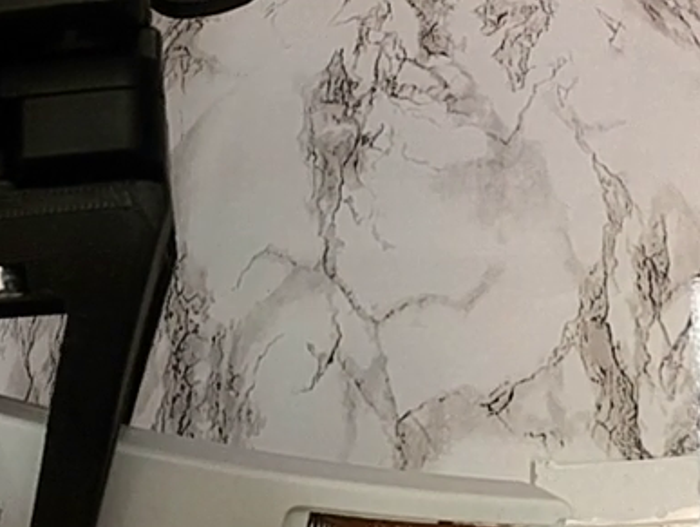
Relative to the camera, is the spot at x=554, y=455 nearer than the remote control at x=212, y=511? no
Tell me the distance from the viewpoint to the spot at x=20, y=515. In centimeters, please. 8.8 centimeters
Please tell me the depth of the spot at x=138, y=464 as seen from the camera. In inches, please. 3.7 inches
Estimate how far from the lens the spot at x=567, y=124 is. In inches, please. 10.3 inches
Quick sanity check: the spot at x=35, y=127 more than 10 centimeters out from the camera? no
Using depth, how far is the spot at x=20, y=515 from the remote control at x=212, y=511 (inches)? 1.3 inches
